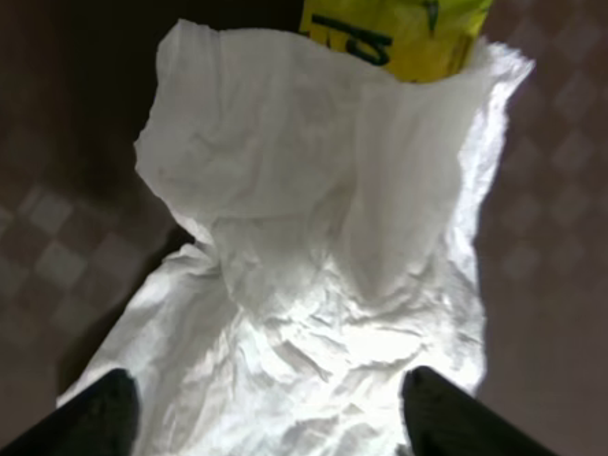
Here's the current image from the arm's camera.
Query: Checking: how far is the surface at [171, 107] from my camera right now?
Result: The surface at [171, 107] sits about 104 mm away.
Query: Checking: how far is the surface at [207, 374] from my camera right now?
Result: The surface at [207, 374] sits about 111 mm away.
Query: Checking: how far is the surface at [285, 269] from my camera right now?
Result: The surface at [285, 269] sits about 103 mm away.
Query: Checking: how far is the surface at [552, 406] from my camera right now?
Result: The surface at [552, 406] sits about 179 mm away.
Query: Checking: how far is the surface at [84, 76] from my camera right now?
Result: The surface at [84, 76] sits about 116 mm away.
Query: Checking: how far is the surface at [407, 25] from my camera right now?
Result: The surface at [407, 25] sits about 97 mm away.
